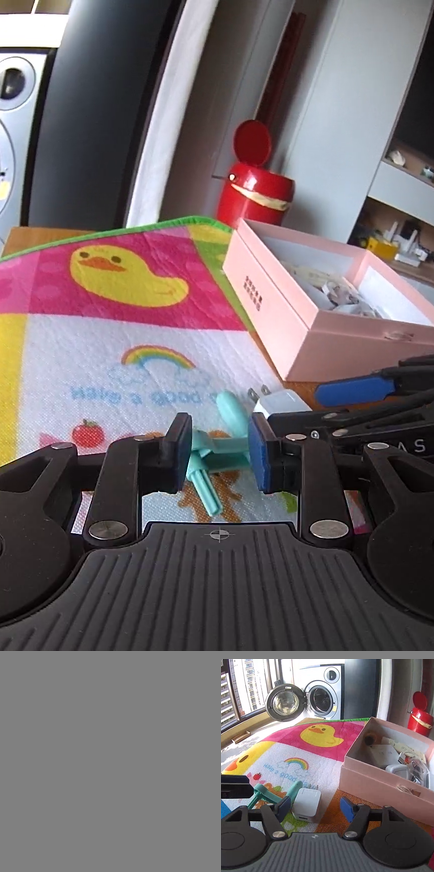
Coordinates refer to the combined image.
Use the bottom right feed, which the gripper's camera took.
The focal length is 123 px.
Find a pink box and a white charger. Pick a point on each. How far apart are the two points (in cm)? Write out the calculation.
Pink box: pixel (379, 783), depth: about 14.7 cm
White charger: pixel (306, 803), depth: about 16.3 cm
Gap across the image: about 10.0 cm
Depth gap = 16.3 - 14.7 = 1.6 cm
Distance = sqrt(gap across the image^2 + depth gap^2) = sqrt(10.0^2 + 1.6^2) = 10.1 cm
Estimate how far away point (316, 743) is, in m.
0.307
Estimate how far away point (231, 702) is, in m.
1.411
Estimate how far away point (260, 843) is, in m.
0.045
